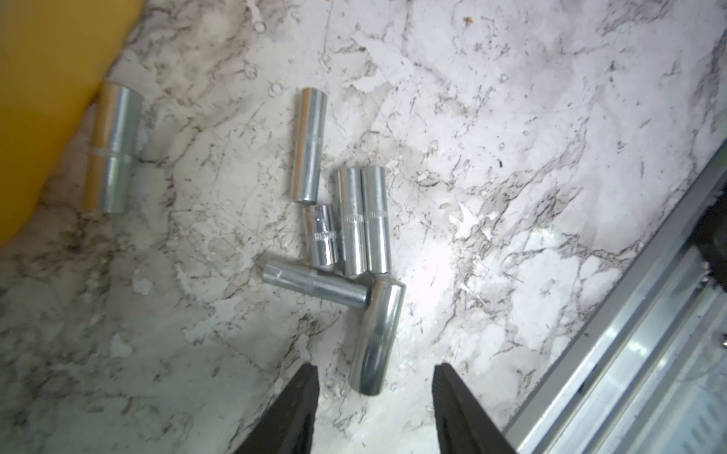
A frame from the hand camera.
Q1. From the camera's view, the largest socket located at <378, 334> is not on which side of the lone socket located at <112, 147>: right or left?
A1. left

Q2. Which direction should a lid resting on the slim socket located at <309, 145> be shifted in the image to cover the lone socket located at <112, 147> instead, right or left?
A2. left

